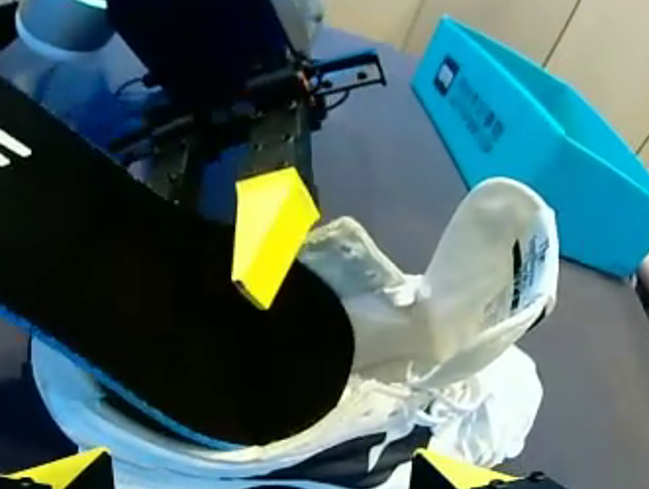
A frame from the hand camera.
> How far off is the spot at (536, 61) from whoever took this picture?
208.0 centimeters
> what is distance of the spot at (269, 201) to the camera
12.6 centimeters
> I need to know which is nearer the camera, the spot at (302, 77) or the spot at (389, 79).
the spot at (302, 77)
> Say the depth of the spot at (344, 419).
13.0 centimeters
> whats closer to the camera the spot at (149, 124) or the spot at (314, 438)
the spot at (314, 438)
